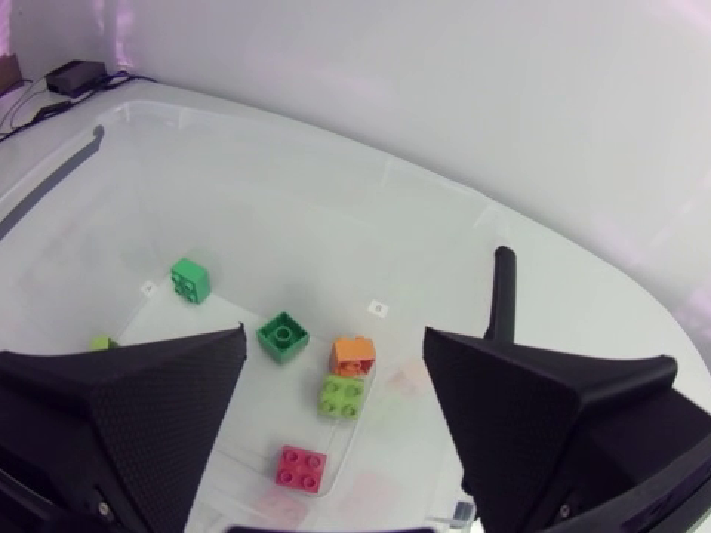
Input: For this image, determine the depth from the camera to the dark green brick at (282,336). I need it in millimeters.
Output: Roughly 277mm.
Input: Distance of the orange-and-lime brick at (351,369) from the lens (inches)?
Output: 10.4in from the camera.
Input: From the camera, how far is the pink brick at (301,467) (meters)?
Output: It's roughly 0.206m from the lens.
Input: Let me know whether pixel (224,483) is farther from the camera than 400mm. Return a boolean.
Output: False
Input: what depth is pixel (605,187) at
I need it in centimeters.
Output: Pixel (605,187) sits about 38.5cm away.
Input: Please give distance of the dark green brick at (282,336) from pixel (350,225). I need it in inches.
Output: The distance is about 5.0in.
